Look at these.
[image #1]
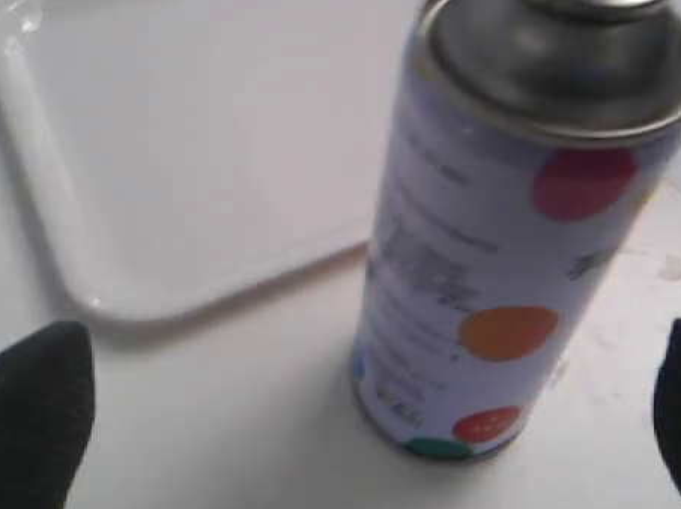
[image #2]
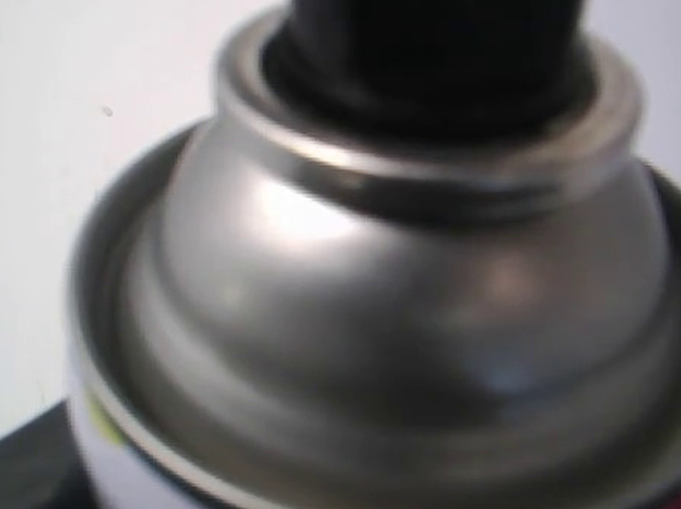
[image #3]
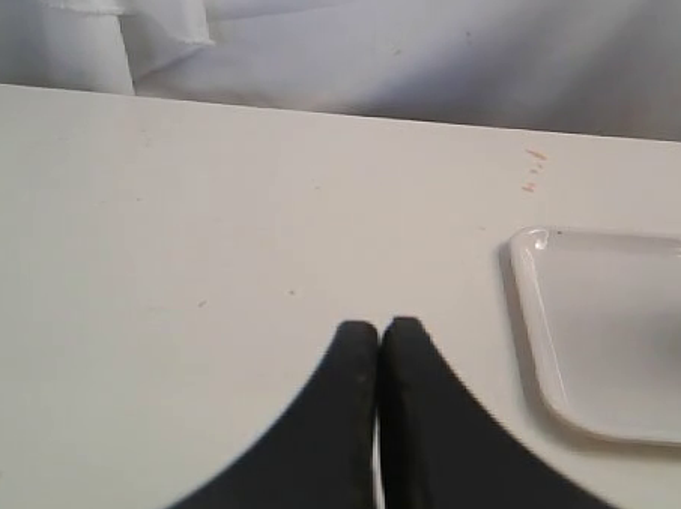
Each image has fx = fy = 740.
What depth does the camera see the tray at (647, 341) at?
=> 16.7 inches.
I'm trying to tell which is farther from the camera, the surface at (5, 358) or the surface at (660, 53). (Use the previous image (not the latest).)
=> The surface at (5, 358).
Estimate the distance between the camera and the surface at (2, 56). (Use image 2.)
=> 12.9 inches.
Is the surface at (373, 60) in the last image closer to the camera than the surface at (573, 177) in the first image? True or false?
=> False.
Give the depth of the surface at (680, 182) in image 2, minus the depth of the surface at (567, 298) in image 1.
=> -1.1 inches.
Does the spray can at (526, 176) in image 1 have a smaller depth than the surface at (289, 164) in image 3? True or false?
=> True.
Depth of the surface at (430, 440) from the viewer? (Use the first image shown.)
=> 8.5 inches.
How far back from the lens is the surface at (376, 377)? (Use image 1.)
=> 8.3 inches.
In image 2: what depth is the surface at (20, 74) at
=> 12.4 inches.
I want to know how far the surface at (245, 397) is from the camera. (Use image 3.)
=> 15.2 inches.
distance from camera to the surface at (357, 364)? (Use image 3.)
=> 4.3 inches.
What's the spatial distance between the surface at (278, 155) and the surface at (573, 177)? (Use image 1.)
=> 7.2 inches.
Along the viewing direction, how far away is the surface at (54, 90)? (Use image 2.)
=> 11.6 inches.
